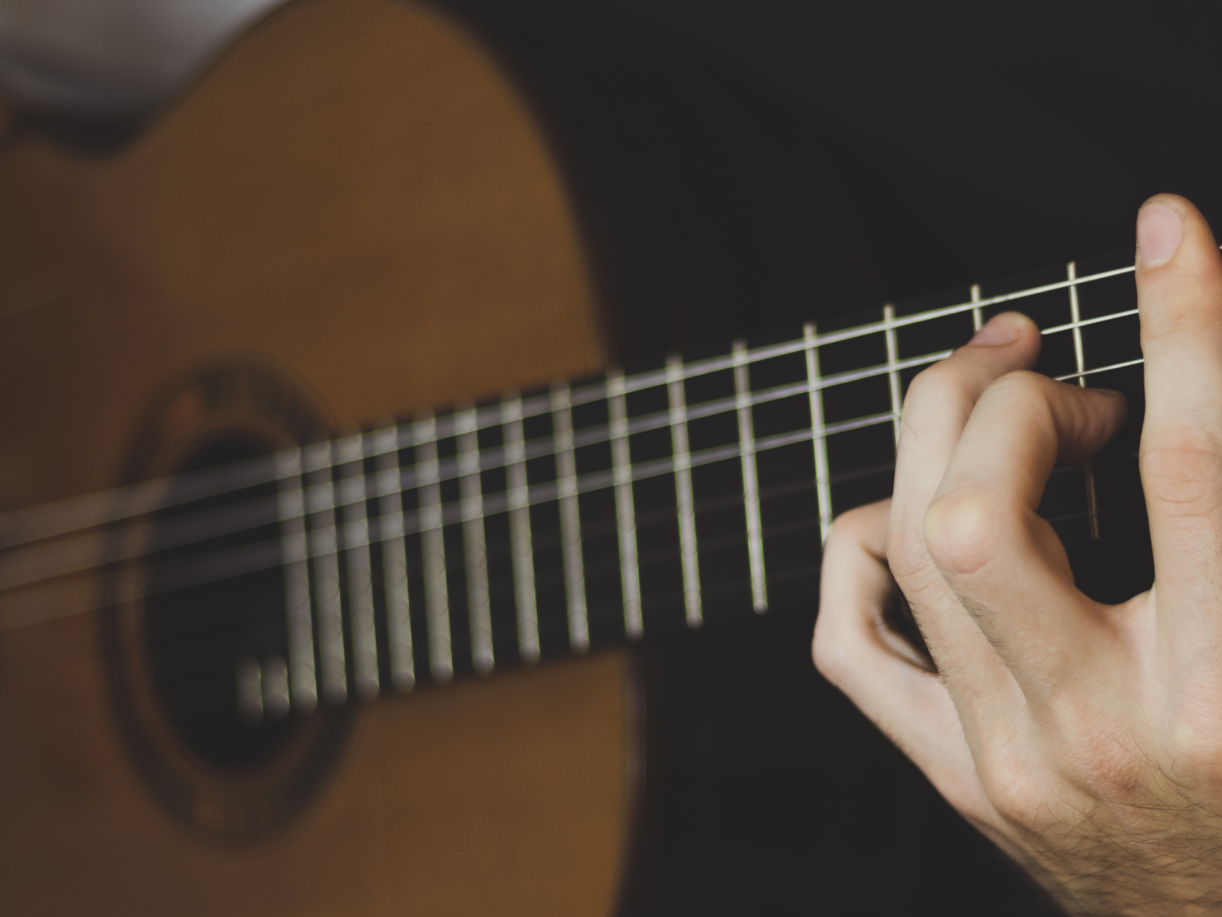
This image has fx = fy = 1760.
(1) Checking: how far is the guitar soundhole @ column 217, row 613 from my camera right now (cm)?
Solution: 44.8
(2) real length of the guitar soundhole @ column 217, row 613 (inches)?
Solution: 4.6
